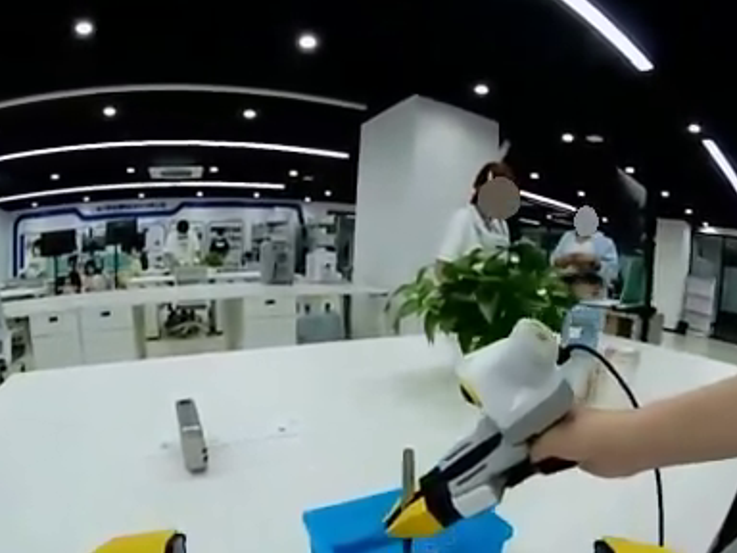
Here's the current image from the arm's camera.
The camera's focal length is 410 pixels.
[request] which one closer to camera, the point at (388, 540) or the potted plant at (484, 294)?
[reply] The point at (388, 540).
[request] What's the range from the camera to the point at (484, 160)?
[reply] 342.6 centimeters.
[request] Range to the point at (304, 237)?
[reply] 520.5 centimeters.
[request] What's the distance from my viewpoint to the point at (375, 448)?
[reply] 56.9 centimeters.
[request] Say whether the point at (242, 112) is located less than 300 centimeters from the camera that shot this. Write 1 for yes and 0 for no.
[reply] 0
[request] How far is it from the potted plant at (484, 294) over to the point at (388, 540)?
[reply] 50.8 centimeters.
